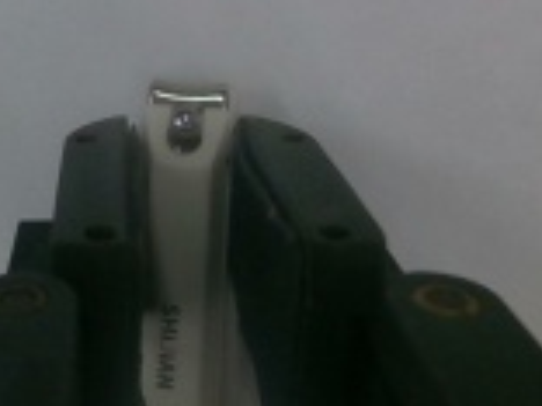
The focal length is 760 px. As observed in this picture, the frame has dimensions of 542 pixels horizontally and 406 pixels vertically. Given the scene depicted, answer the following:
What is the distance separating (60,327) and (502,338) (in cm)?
3.8

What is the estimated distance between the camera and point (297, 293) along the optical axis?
0.244 ft

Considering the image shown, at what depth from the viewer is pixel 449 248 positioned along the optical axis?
0.376 ft

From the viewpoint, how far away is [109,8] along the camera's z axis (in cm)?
11.1

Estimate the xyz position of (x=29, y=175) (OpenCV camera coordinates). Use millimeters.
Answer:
(-37, -4, 113)

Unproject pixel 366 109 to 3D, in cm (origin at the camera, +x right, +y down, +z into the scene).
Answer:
(1.3, -1.4, 11.3)

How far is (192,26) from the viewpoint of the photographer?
0.11 m

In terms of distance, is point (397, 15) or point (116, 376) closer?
point (116, 376)

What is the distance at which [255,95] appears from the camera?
0.11 m

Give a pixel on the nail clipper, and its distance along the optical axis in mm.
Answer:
(178, 241), 90 mm

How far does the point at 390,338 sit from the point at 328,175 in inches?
0.79

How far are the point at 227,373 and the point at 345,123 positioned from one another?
40 mm

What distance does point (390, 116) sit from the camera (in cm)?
11.3

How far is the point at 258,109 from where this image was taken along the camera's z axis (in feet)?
0.37

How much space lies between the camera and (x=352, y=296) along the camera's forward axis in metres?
0.07

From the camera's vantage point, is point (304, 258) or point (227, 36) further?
point (227, 36)

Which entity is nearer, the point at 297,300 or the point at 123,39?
the point at 297,300

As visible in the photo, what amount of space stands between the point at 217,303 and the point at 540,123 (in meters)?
0.05
